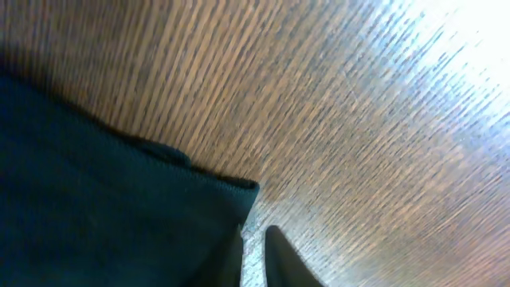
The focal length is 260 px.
the dark fabric at x=117, y=218 separation from fingertips: 58 mm
